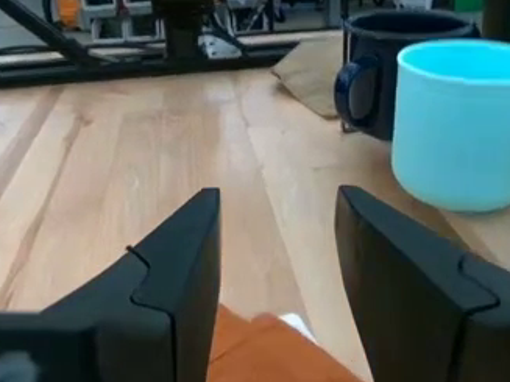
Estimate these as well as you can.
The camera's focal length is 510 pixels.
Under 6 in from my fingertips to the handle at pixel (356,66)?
No
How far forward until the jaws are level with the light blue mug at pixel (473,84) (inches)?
6.4 in
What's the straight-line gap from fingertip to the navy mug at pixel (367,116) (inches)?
12.5 in
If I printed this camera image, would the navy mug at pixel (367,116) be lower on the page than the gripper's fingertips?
No
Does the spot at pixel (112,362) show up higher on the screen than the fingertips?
No
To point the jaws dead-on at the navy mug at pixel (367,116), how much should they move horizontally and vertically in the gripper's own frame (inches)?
Right: 4.0 in, down: 3.3 in
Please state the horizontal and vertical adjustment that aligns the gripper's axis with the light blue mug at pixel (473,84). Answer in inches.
Right: 4.7 in, down: 0.8 in
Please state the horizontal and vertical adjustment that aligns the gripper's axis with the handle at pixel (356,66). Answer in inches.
Right: 3.4 in, down: 1.5 in
